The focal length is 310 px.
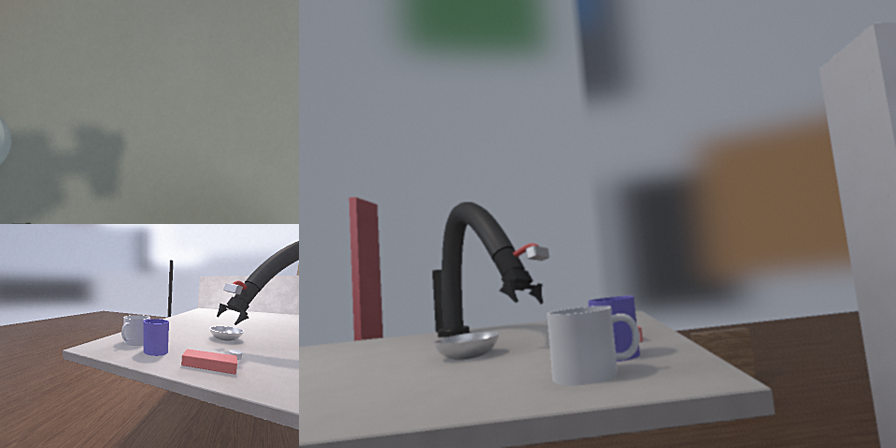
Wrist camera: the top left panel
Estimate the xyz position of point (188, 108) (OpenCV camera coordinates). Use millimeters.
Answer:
(24, -2, 194)

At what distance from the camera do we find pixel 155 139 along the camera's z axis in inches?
7.33

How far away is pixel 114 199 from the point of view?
17.4 centimetres

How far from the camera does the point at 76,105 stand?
0.18 meters

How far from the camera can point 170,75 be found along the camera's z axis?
0.644 ft

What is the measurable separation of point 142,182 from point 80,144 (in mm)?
42

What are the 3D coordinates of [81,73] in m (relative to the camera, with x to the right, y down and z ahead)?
(-0.041, -0.023, 0.184)

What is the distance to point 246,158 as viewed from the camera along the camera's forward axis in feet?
0.64

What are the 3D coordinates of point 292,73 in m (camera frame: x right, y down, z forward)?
(0.094, -0.025, 0.215)

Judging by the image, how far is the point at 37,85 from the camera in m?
0.18

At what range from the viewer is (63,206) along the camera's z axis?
16.8 cm

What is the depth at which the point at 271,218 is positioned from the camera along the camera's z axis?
0.19 m

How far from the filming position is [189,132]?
0.19m
